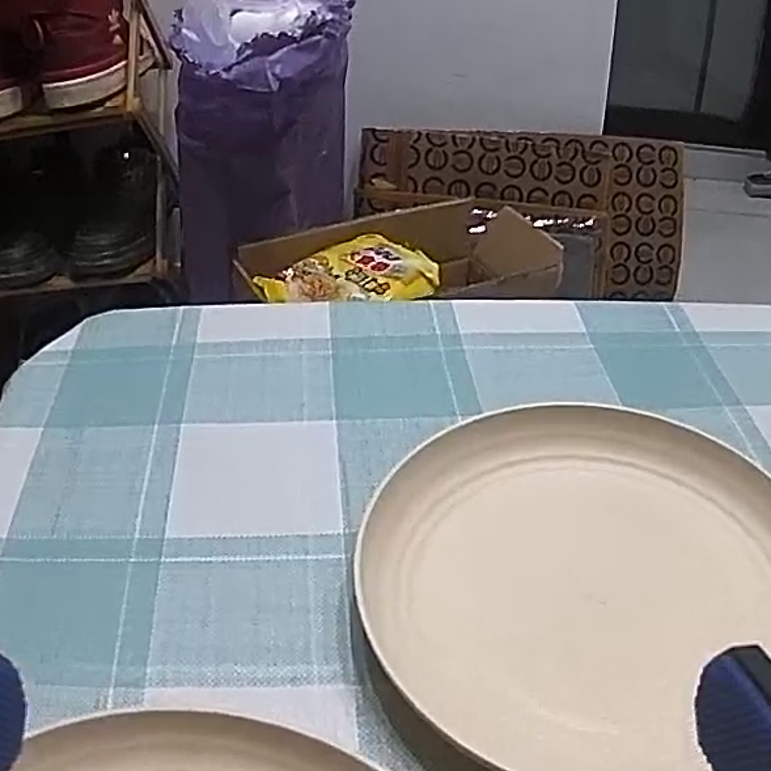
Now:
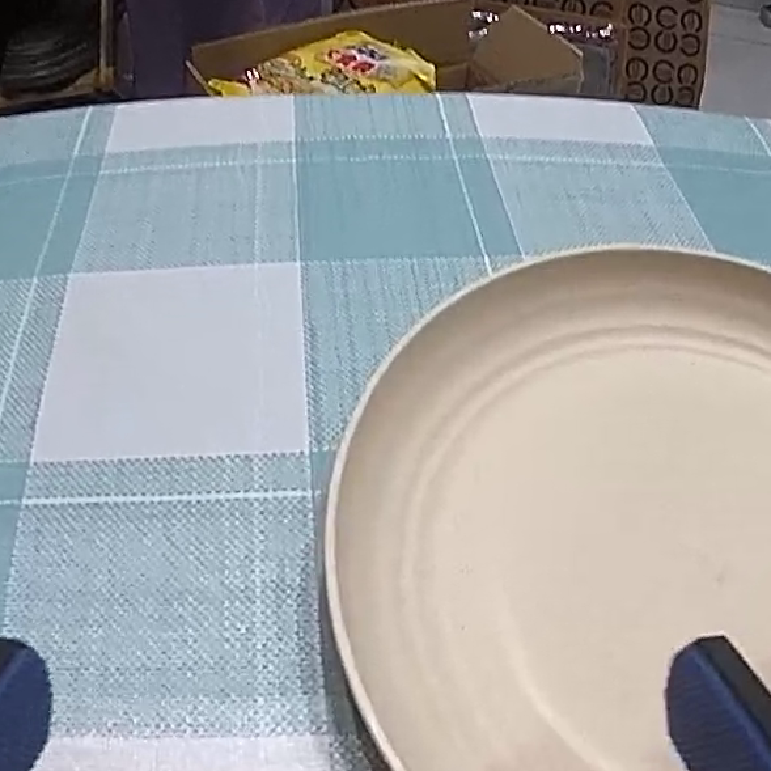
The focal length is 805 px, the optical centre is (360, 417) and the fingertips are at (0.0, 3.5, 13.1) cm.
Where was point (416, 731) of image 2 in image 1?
[416, 681]
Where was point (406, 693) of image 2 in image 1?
[407, 663]
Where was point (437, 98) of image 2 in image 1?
[432, 303]
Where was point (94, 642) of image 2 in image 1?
[210, 636]
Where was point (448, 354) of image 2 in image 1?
[427, 471]
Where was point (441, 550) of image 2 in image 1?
[424, 586]
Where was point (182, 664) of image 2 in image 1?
[266, 645]
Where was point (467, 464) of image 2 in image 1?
[440, 536]
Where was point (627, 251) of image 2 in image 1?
[545, 408]
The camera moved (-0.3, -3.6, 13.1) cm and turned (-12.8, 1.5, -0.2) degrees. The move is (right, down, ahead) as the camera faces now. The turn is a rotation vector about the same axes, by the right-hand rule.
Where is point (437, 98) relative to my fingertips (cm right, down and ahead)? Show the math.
In image 1: (432, 303)
Lens distortion: too large to triangulate
Depth by eye ≈ 32.7 cm
Right of the camera ≈ 3.3 cm
Down from the camera ≈ -13.7 cm
Offset = (right, down, depth) − fingertips = (3.3, -13.7, 32.7) − (0.0, 3.5, 13.1) = (3.3, -17.2, 19.6) cm
Between the fingers? no
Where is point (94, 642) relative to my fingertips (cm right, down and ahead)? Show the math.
In image 1: (210, 636)
Lens distortion: large, but it has little effect on this depth
Corrected for the turn = (210, 636) rotated by (12.8, -1.5, 0.2) degrees = (193, 451)
Disparity in y = 451 − 642 = -191 px
Pixels from centre = 451 − 417 = 34 px
Depth = (focal length × move down − pixels from centre × move ahead) ÷ disparity = (805 × (-3.6) − 34 × 13.1) ÷ (-191) = (-2898 − 445.4) ÷ (-191) = -3343.4 ÷ (-191) = 17.5 cm
Right of the camera ≈ -6.2 cm
Down from the camera ≈ 5.2 cm
Offset = (right, down, depth) − fingertips = (-6.2, 5.2, 17.5) − (0.0, 3.5, 13.1) = (-6.2, 1.7, 4.4) cm
Between the fingers? no
